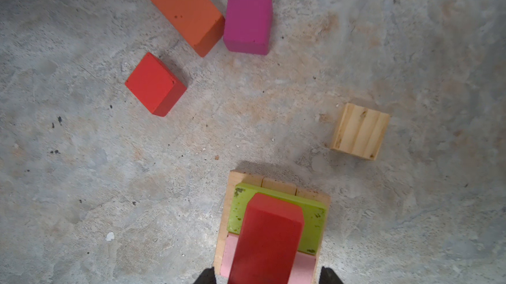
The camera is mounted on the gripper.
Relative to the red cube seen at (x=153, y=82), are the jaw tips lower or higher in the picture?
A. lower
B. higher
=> A
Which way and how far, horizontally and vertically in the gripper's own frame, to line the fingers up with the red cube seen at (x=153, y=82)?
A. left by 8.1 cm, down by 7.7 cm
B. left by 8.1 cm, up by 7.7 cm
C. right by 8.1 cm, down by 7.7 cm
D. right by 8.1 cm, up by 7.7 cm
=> B
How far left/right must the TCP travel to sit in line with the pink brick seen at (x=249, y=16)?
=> Left by 1.0 cm.
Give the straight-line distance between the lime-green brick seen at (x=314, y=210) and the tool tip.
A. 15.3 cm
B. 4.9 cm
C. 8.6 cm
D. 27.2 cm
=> B
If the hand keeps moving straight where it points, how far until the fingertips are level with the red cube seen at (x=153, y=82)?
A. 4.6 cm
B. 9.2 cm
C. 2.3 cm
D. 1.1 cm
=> B
